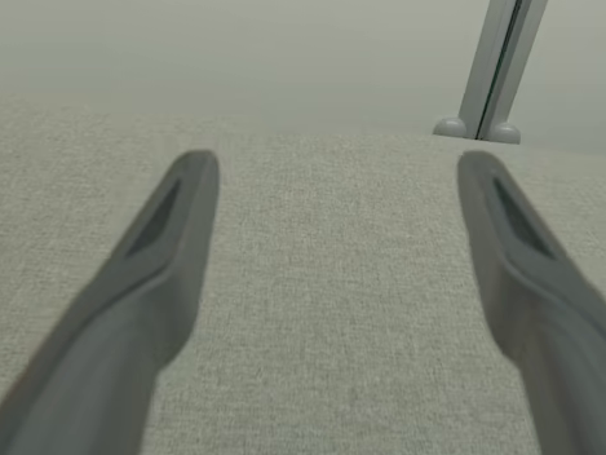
Looking at pixel x=605, y=401 and pixel x=558, y=116, what sits nearer the lens is pixel x=605, y=401.
Of pixel x=548, y=384 and pixel x=591, y=23, the camera is farther from pixel x=591, y=23.
In this image, the depth of pixel x=371, y=157 is roughly 0.419m.
